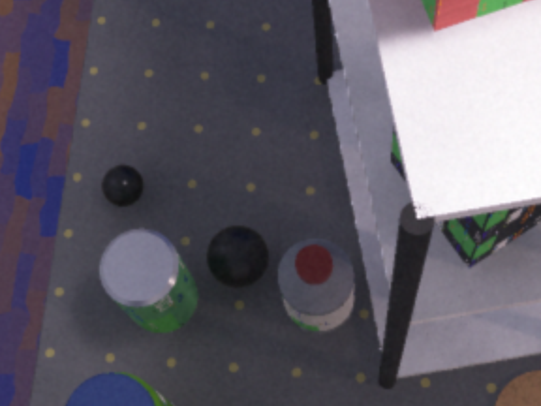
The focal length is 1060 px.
What depth would a depth sensor at the camera report for the can at (x=149, y=281)?
Somewhere near 87 centimeters.

What depth would a depth sensor at the camera report for the bottle at (x=316, y=284)?
Somewhere near 86 centimeters.

What depth would a depth sensor at the camera report for the point at (x=83, y=2)?
Somewhere near 200 centimeters.

